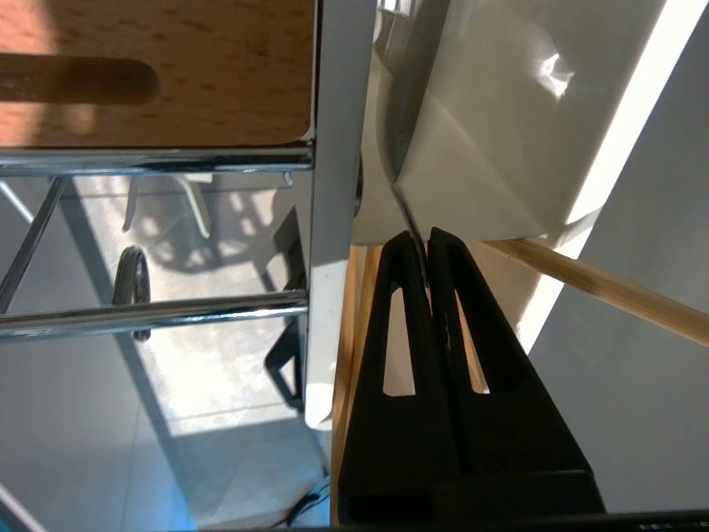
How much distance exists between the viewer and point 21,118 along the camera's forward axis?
0.300 ft

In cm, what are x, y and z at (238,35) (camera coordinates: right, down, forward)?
(-2.0, -4.1, 8.7)

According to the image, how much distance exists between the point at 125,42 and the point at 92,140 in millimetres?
20

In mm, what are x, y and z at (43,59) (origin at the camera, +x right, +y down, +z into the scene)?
(-53, -36, 86)

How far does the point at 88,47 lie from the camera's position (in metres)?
0.086

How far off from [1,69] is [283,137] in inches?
1.91

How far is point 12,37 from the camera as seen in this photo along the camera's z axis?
0.084 m

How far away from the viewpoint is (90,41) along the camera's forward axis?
85 millimetres

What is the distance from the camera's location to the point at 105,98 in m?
0.091

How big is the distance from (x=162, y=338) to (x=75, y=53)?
1.097 m

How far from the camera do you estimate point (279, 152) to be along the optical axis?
10.5 centimetres

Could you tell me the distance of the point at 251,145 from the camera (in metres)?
0.101

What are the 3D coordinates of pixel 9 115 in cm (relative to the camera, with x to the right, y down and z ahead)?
(-6.2, -2.7, 9.1)

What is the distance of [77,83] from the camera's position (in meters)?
0.089

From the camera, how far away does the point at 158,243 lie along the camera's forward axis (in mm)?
911
